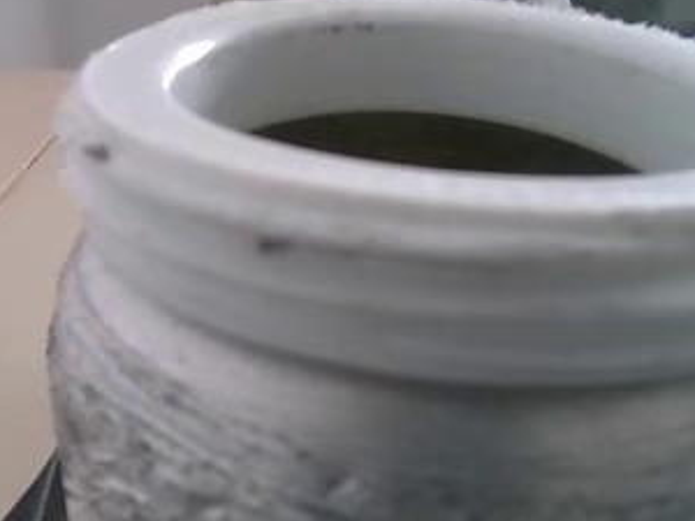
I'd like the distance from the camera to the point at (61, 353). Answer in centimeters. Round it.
Looks like 6cm.
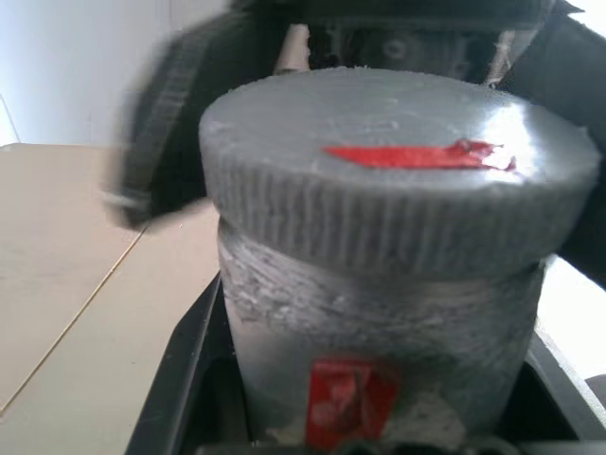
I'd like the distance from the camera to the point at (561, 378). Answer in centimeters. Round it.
Looks like 6cm.
